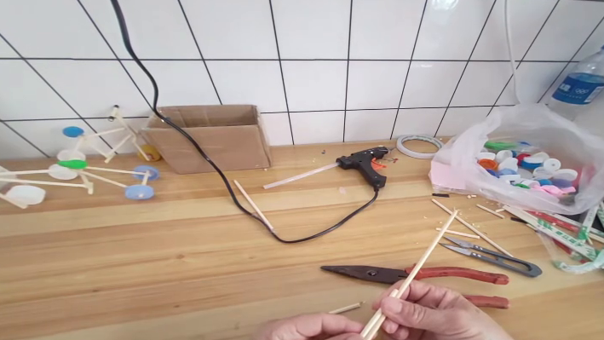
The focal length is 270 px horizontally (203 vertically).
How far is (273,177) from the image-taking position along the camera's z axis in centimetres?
44.9

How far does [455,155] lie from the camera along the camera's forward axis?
1.195ft

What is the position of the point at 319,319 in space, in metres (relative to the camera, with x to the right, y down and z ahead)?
(0.011, 0.146, 0.179)

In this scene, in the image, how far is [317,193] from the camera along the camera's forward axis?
16.04 inches

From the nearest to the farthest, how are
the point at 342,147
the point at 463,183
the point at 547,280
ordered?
the point at 547,280 < the point at 463,183 < the point at 342,147

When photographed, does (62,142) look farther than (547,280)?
Yes

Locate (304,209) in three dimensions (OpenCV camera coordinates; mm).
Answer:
(4, 74, 382)

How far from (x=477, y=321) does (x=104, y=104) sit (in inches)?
23.25

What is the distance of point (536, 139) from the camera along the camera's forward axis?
0.459 meters

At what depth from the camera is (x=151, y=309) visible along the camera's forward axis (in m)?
0.275

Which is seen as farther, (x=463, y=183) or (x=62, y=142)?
(x=62, y=142)

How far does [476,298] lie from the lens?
0.219 meters

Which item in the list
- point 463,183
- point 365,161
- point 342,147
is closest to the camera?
point 463,183

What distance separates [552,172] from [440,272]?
0.337 m

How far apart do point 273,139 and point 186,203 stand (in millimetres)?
210

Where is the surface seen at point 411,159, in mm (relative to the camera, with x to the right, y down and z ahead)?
(202, -28, 472)

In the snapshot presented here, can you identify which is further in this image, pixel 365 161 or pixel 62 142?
pixel 62 142

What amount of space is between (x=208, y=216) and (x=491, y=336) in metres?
0.352

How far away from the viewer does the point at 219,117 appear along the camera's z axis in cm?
47.2

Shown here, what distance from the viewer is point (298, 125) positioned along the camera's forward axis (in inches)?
20.03

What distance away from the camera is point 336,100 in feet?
1.550

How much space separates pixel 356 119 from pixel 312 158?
0.408 ft

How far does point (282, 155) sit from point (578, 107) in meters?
0.543
